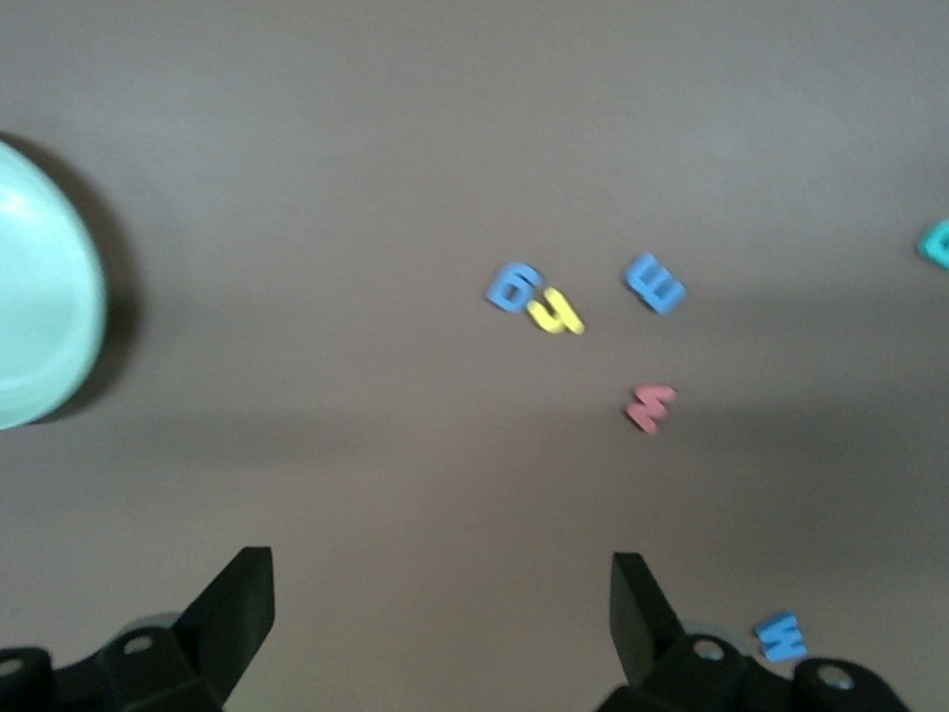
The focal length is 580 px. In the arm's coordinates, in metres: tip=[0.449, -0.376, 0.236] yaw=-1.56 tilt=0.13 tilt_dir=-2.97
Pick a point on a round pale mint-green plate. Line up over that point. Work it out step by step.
Round pale mint-green plate: at (51, 270)
Where the gripper would land: (457, 378)
Gap right in the image ~ -0.265 m
Gap up in the image ~ 0.082 m
Image right, in the arm's axes = (cos(yaw), sin(yaw)) = (cos(-1.56), sin(-1.56)) = (0.011, -1.000)
Image up, in the arm's axes = (-sin(yaw), cos(yaw)) = (1.000, 0.011)
Move = gap right * image right + gap up * image up = -0.265 * (0.011, -1.000) + 0.082 * (1.000, 0.011) = (0.079, 0.266) m
New position = tip + move = (0.449, -0.376) + (0.079, 0.266) = (0.528, -0.110) m
Distance to move = sqrt(0.079**2 + 0.266**2) = 0.277 m
Lined up before the move (within 0.02 m)? 0.277 >= 0.02, so no
